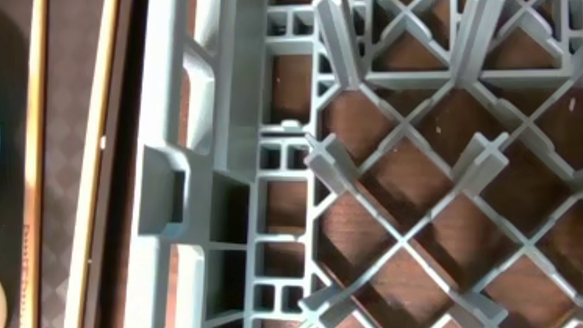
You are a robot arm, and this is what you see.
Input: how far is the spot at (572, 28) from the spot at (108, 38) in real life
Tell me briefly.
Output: I get 238 millimetres.
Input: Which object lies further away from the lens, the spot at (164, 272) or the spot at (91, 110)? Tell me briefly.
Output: The spot at (91, 110), by depth.
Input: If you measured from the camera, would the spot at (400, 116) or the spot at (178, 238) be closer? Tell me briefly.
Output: The spot at (178, 238) is nearer the lens.
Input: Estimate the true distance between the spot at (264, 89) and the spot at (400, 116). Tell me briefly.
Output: That's roughly 70 millimetres.
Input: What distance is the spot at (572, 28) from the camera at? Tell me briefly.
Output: Approximately 233 millimetres.
